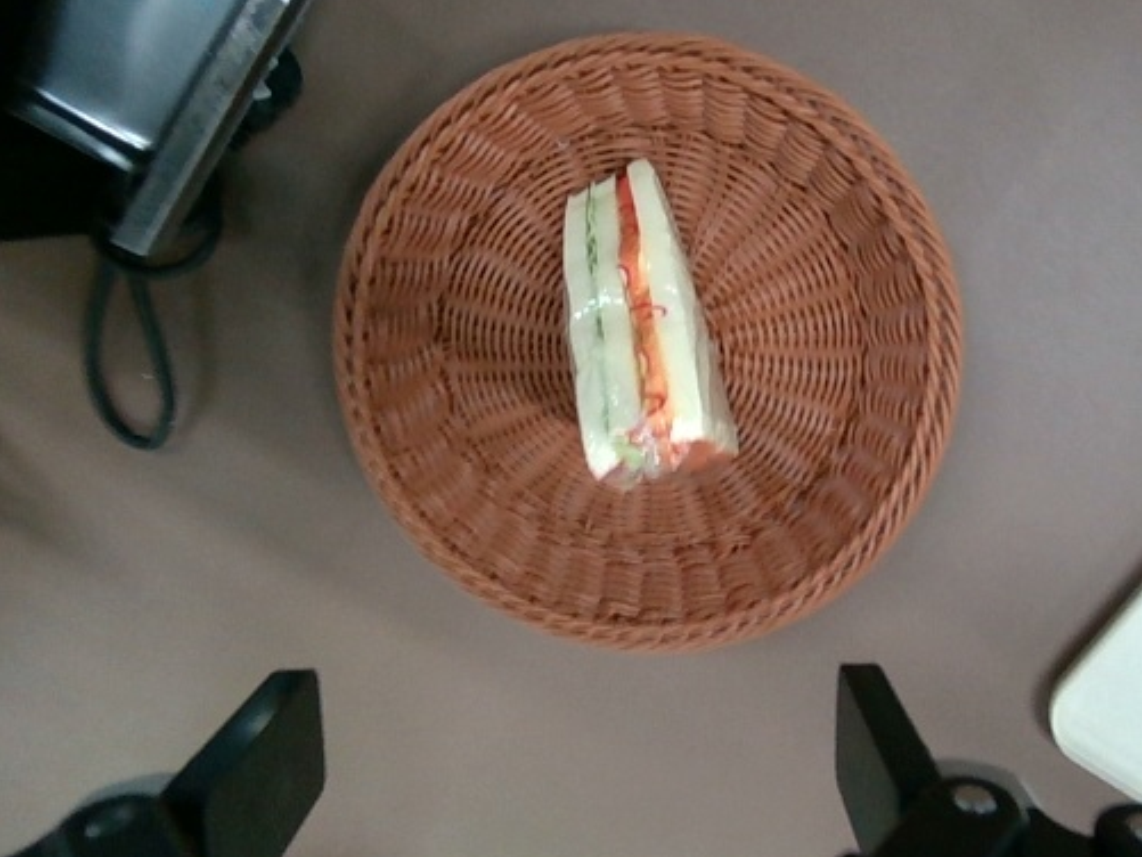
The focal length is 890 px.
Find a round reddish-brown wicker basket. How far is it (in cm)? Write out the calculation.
Pixel: (846, 288)
Endpoints: (333, 341), (960, 341)
Span in pixels = 960 − 333 = 627 px
True span ≈ 29.1 cm
Depth = focal length × true span ÷ span in pixels = 890 × 29.1 ÷ 627 = 41.3 cm
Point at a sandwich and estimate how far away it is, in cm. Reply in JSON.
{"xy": [639, 333], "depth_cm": 36.7}
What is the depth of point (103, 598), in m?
0.517
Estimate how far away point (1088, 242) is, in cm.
44.5
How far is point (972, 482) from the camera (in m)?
0.478
